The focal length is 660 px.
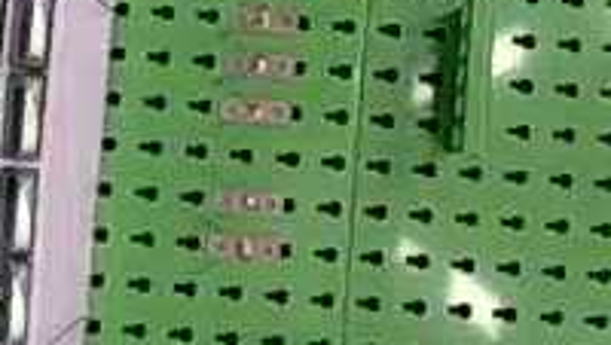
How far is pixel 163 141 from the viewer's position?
0.714 metres

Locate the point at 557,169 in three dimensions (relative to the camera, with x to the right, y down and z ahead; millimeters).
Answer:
(273, -4, 724)

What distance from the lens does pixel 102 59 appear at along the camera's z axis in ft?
2.255

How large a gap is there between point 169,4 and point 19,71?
21.2cm

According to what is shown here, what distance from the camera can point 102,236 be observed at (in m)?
0.729

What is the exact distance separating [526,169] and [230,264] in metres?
0.337

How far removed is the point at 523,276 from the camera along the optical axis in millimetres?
727

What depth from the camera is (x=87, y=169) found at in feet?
2.191

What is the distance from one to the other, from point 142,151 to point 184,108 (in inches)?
2.59

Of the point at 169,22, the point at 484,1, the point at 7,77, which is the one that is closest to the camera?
the point at 7,77

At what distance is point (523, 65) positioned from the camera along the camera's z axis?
721 mm

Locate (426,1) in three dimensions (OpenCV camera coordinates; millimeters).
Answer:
(132, -188, 717)

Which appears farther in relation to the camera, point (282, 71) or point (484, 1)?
point (282, 71)

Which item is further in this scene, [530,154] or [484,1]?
[530,154]

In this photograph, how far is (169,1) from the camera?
2.335 feet

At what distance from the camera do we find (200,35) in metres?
0.713

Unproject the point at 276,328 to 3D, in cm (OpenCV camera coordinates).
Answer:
(-3.2, 16.7, 72.1)

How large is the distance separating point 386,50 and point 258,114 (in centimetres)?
15.6

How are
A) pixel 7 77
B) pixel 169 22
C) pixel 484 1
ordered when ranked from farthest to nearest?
pixel 169 22 → pixel 484 1 → pixel 7 77

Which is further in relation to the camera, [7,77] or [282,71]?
[282,71]

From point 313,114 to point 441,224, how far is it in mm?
183

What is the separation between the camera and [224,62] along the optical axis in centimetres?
71.3

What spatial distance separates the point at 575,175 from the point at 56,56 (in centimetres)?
54.4
